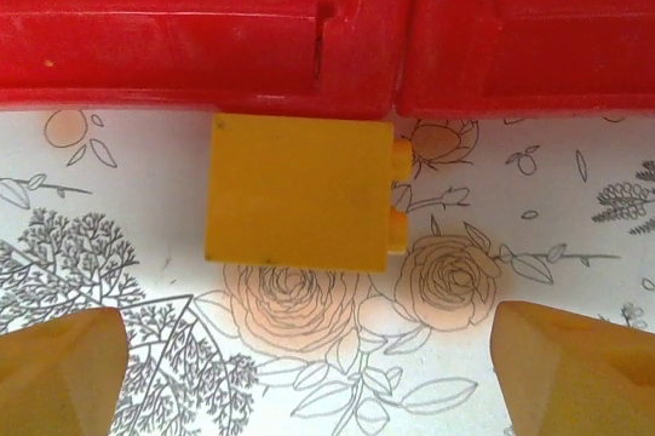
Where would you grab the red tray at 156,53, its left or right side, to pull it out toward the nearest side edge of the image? Left.
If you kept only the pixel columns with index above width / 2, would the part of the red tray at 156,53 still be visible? No.
